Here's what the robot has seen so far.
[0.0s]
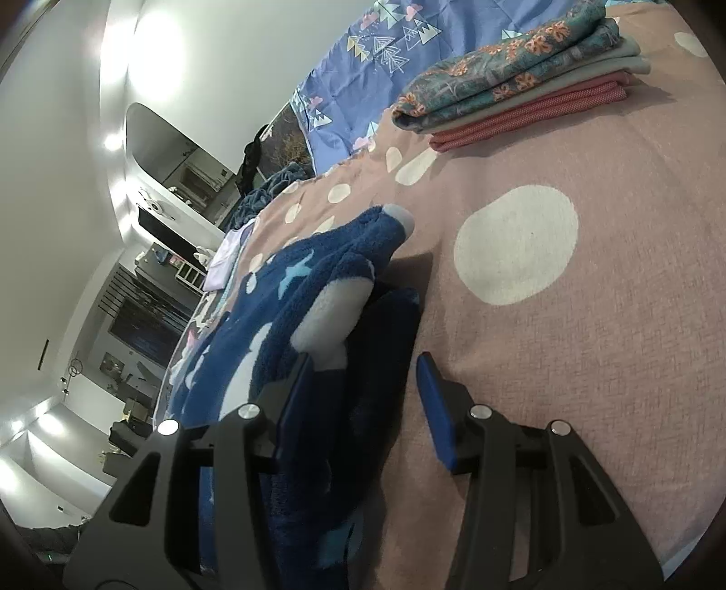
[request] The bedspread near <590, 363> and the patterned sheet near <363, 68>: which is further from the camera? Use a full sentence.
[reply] Looking at the bedspread near <590, 363> and the patterned sheet near <363, 68>, the one further back is the patterned sheet.
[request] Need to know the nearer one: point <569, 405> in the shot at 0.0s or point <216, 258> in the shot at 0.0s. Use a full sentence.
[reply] Of point <569, 405> in the shot at 0.0s and point <216, 258> in the shot at 0.0s, the one in front from the camera's view is point <569, 405> in the shot at 0.0s.
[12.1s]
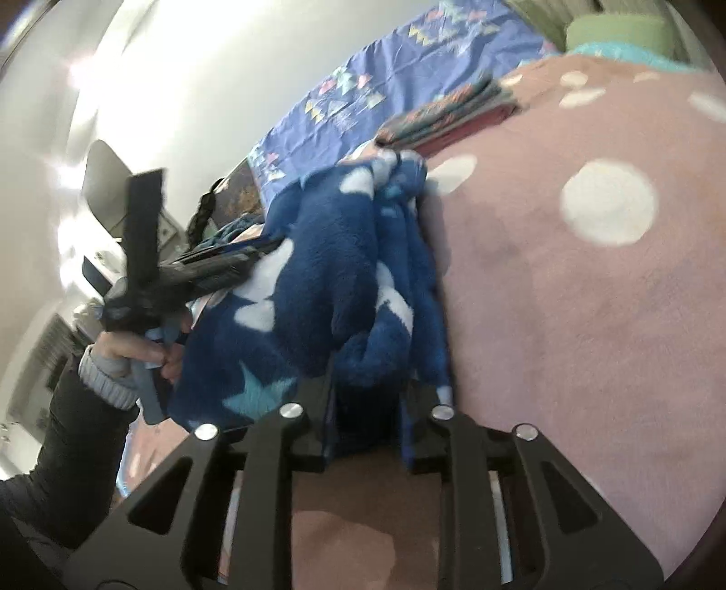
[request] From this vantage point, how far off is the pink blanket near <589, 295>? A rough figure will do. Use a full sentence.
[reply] Relative to the camera, the pink blanket near <589, 295> sits at a depth of 10 centimetres.
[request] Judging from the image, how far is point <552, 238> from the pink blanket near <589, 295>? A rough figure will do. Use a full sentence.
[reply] Measured point to point, point <552, 238> and the pink blanket near <589, 295> are 5 centimetres apart.
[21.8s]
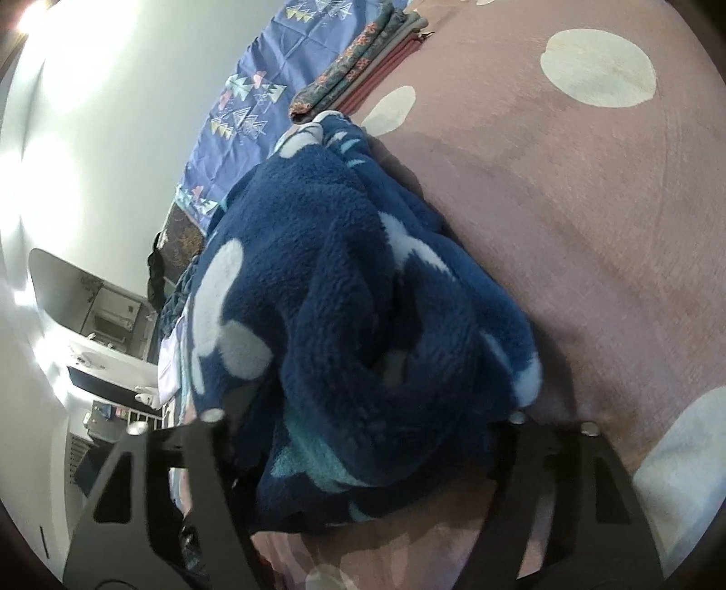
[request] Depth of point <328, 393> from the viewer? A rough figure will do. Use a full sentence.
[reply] Measured from the camera, point <328, 393> is 6 centimetres away.
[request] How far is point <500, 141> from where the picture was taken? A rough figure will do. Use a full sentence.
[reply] From the viewpoint of this photo, point <500, 141> is 11 centimetres away.
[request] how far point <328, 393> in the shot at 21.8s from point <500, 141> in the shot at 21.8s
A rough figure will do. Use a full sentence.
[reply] A string stretched from point <328, 393> in the shot at 21.8s to point <500, 141> in the shot at 21.8s would measure 13 centimetres.
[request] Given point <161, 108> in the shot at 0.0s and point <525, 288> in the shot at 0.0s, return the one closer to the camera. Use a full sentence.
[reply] Between point <161, 108> in the shot at 0.0s and point <525, 288> in the shot at 0.0s, the one closer to the camera is point <525, 288> in the shot at 0.0s.
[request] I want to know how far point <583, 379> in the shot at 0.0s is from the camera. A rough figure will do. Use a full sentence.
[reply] The z-distance from the camera to point <583, 379> in the shot at 0.0s is 6 centimetres.
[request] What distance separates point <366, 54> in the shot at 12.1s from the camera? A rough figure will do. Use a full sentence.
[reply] The depth of point <366, 54> in the shot at 12.1s is 86 centimetres.
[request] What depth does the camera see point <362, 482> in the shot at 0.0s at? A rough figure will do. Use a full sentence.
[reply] Point <362, 482> in the shot at 0.0s sits 9 centimetres from the camera.
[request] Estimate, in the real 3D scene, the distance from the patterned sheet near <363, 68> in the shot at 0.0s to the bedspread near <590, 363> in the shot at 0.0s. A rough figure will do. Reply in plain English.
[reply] Straight-line distance, the patterned sheet near <363, 68> in the shot at 0.0s to the bedspread near <590, 363> in the shot at 0.0s: 109 centimetres.
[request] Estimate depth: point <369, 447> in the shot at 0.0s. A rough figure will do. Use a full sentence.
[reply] The distance from the camera to point <369, 447> in the shot at 0.0s comes out to 10 centimetres.
